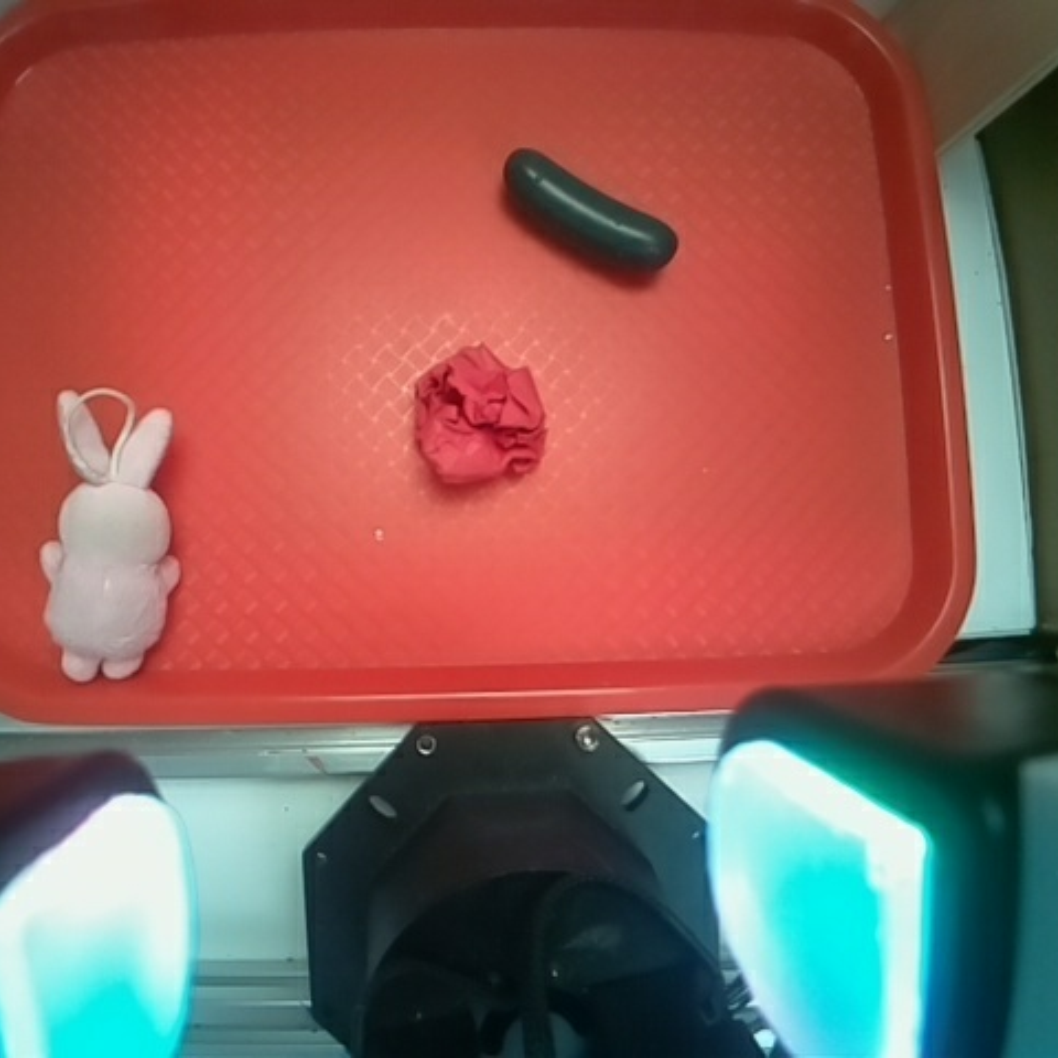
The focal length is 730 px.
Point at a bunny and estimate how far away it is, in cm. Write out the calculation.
Position in the image: (111, 552)
Opposite edges: (57, 537), (171, 531)
Size in pixels = √((171 - 57)² + (537 - 531)²) = 114 px
Physical size ≈ 3.9 cm
Distance from the camera = focal length · physical size / size in pixels = 730 · 3.9 / 114 = 25.0 cm
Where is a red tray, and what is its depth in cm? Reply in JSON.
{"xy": [779, 552], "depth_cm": 28.8}
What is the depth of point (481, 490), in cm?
28.7
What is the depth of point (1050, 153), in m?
0.275
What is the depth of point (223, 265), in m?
0.288
